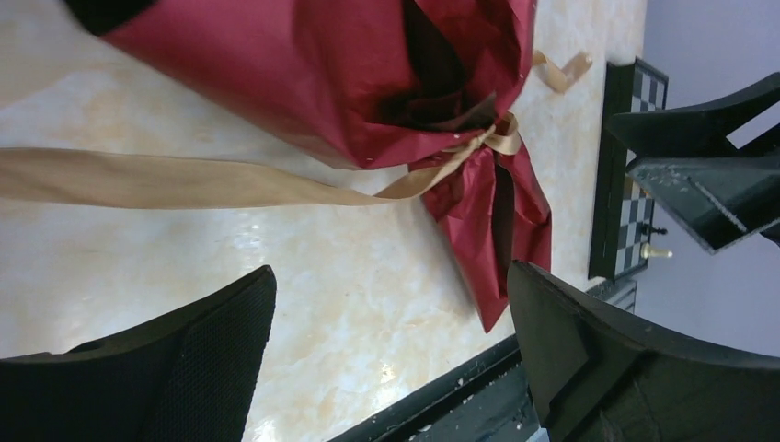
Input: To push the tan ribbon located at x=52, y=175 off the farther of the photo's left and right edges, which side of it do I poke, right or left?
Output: Left.
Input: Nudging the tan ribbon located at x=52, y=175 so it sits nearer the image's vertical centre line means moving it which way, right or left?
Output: Right.
